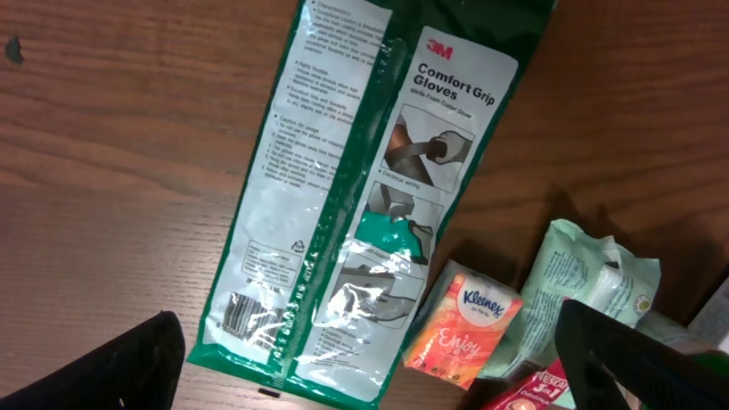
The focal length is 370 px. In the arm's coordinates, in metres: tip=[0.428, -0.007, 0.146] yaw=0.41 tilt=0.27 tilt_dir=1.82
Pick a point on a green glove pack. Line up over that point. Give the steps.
Green glove pack: at (341, 205)
Going straight down, the gripper lands at: (352, 224)
Error right in the image ≈ -0.007 m
Error up in the image ≈ 0.011 m
Image right, in the arm's axes = (cos(yaw), sin(yaw)) = (cos(0.41), sin(0.41)) = (0.917, 0.399)
Image up, in the arm's axes = (-sin(yaw), cos(yaw)) = (-0.399, 0.917)
Move = error right * image right + error up * image up = -0.007 * (0.917, 0.399) + 0.011 * (-0.399, 0.917) = (-0.011, 0.007) m
Goal = tip + move = (0.428, -0.007) + (-0.011, 0.007) = (0.417, 0.000) m
Length of the move = sqrt((-0.011)^2 + 0.007^2) = 0.013 m
Already lined up (within 0.02 m)? 0.013 < 0.02, so yes
